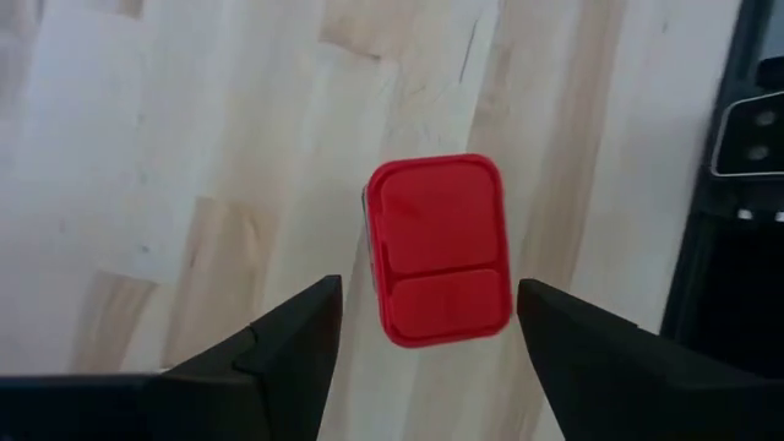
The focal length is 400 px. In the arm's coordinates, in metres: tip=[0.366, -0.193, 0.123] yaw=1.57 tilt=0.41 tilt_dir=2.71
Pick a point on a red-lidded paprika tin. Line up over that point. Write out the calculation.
Red-lidded paprika tin: pixel (437, 249)
Where the gripper would land: (411, 281)
Gap right in the picture ≈ 0.009 m
Gap up in the picture ≈ 0.011 m
Picture right, in the arm's axes = (cos(yaw), sin(yaw)) = (cos(1.57), sin(1.57)) = (0.001, 1.000)
Picture up, in the arm's axes = (-sin(yaw), cos(yaw)) = (-1.000, 0.001)
Move = gap right · picture right + gap up · picture up = 0.009 · (0.001, 1.000) + 0.011 · (-1.000, 0.001) = (-0.011, 0.009) m
New position = tip + move = (0.366, -0.193) + (-0.011, 0.009) = (0.355, -0.184) m
Length of the move = √((-0.011)² + 0.009²) = 0.014 m
Already lined up (within 0.02 m)? 0.014 < 0.02, so yes
